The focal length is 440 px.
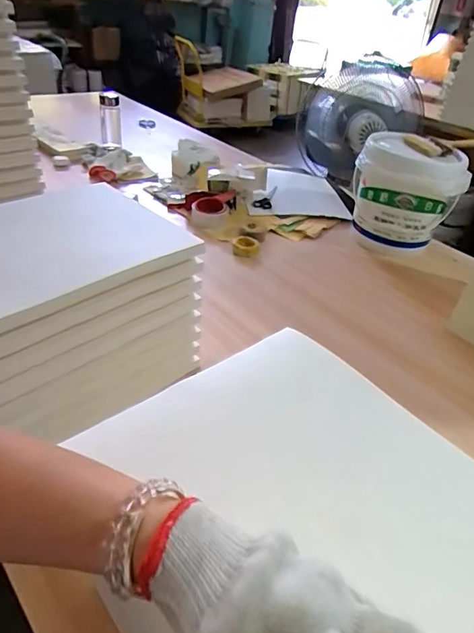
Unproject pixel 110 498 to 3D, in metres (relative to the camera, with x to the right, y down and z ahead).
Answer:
(-0.075, 0.108, 0.274)

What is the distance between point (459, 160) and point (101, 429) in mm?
1001

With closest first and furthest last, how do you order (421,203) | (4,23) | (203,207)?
(4,23), (421,203), (203,207)

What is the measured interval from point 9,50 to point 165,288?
2.074 ft

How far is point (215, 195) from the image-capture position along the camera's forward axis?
3.866 feet

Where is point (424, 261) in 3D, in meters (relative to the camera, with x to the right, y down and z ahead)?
(0.468, -0.137, 1.086)

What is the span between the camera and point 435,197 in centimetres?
99.5

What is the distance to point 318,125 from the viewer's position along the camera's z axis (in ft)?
7.362

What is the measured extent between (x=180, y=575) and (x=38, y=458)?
124mm

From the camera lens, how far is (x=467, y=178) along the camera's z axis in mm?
991

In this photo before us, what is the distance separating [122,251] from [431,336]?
0.609 metres

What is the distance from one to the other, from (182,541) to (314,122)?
232.6 centimetres

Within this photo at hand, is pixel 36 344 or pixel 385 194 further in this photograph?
pixel 385 194

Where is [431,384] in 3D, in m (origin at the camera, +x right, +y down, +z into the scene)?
(0.344, 0.119, 0.779)

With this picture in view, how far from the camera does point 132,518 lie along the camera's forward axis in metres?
0.261

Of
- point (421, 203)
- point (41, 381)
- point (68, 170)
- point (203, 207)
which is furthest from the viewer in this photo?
point (68, 170)

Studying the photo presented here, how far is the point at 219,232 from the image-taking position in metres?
1.169

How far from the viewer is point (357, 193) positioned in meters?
1.139

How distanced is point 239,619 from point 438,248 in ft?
3.614

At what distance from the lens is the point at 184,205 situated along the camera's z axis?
1206mm

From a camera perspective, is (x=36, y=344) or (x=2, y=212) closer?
(x=36, y=344)

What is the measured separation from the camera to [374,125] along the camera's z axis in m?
2.055

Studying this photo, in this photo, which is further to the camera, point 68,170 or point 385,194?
point 68,170
